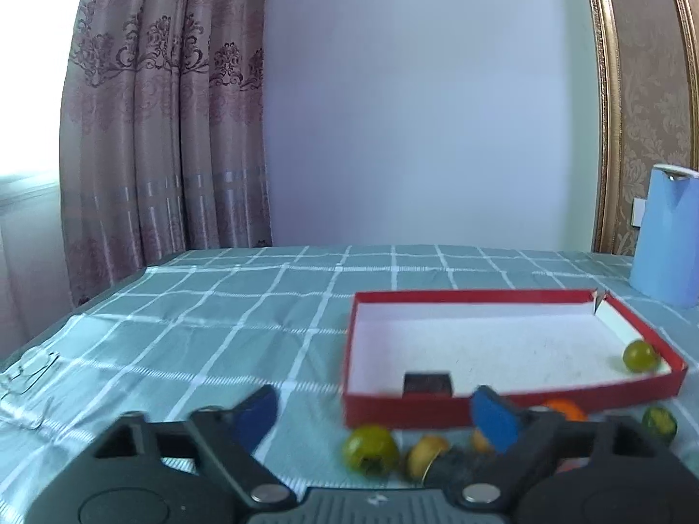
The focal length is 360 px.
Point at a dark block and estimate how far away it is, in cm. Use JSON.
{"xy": [428, 384], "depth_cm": 23.9}
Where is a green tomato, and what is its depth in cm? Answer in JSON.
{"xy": [641, 356], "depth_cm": 27.2}
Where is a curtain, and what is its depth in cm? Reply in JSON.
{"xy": [160, 142], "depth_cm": 76.2}
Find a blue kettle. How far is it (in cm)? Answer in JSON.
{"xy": [670, 234], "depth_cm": 43.0}
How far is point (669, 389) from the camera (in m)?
0.236
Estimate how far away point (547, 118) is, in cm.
95.5
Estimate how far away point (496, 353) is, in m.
0.332
